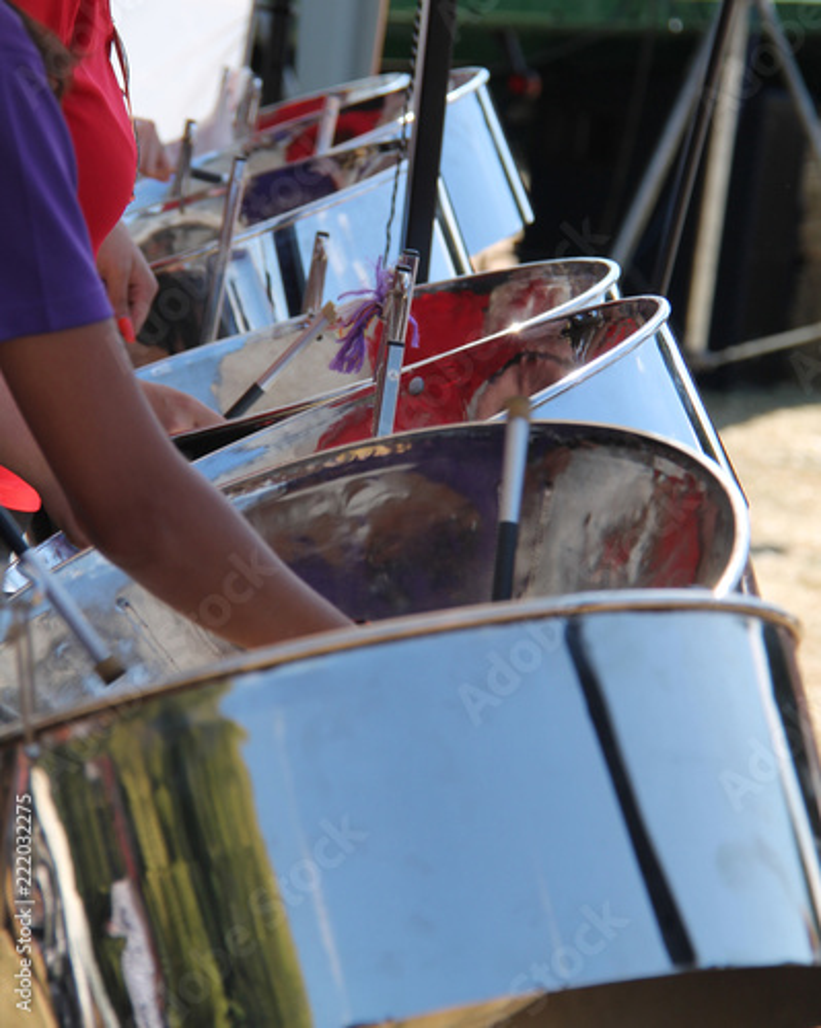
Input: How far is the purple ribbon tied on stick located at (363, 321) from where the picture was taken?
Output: 2.43 m
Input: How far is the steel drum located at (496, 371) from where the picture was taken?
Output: 2.44 m
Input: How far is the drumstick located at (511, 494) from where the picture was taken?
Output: 1.83 m
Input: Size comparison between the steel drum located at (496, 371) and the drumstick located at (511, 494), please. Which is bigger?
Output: The steel drum
